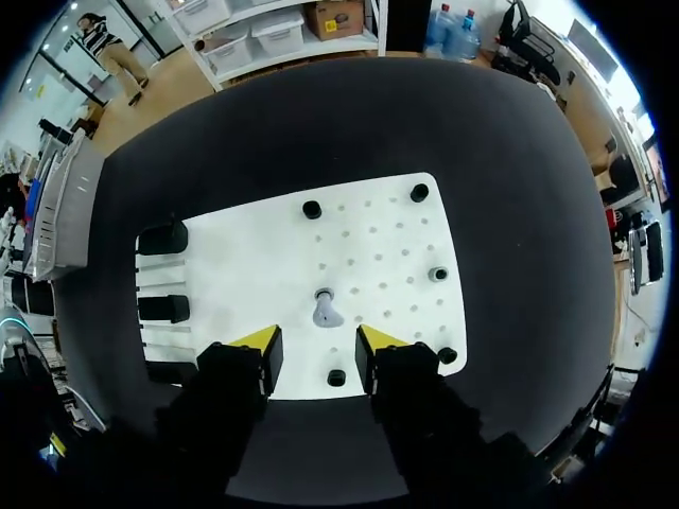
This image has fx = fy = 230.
The lavender earbud near (324, 310) is how far from the camera?
Answer:
11.9cm.
The white board near (245, 265) is how far from the camera?
Answer:
16.2cm.
The point at (413, 101) is how far from the camera?
Answer:
18.0cm.
The point at (373, 199) is how far from the camera?
Answer:
15.9cm.
